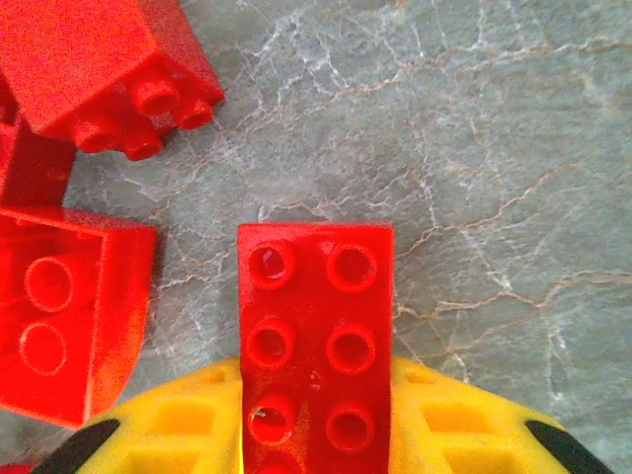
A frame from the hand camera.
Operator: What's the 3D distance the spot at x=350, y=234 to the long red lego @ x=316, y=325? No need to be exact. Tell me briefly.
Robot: Approximately 2 centimeters.
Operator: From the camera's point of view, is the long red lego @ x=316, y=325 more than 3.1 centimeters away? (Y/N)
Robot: Y.
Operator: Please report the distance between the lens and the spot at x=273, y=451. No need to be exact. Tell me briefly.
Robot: About 8 centimeters.
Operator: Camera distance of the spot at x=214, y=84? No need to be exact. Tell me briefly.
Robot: 10 centimeters.
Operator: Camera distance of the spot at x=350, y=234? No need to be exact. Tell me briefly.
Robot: Roughly 7 centimeters from the viewpoint.
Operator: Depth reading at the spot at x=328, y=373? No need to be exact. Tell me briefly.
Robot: Roughly 8 centimeters.
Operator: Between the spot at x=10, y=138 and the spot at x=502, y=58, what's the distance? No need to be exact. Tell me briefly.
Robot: 12 centimeters or so.
